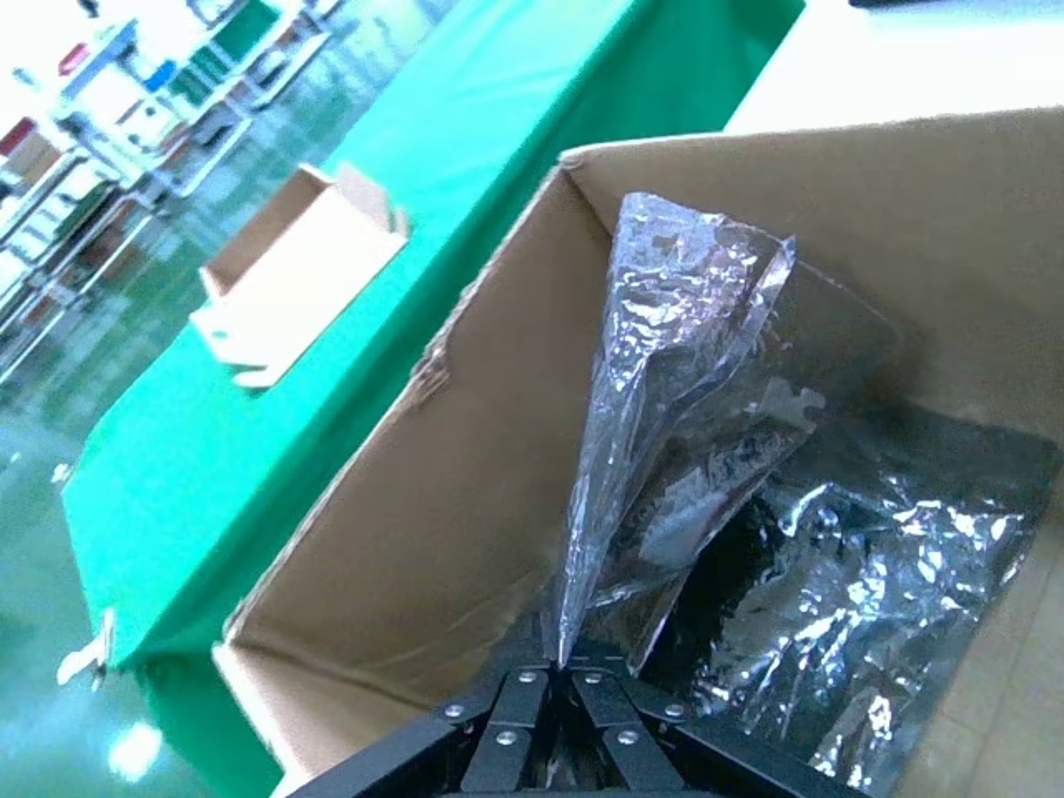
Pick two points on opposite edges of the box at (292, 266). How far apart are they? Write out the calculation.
Physical size ≈ 29.4 cm
Edges: (213, 352), (371, 183)
Size in the image = sqrt((371 - 213)^2 + (352 - 183)^2) = 231 px
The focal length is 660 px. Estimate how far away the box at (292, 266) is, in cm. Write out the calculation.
Depth = focal length * physical size / size in the image = 660 * 29.4 / 231 = 84.0 cm
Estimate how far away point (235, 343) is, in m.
0.834
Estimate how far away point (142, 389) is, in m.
1.049
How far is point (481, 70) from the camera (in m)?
0.976
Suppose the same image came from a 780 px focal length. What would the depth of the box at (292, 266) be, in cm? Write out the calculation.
Depth = focal length * physical size / size in the image = 780 * 29.4 / 231 = 99.3 cm
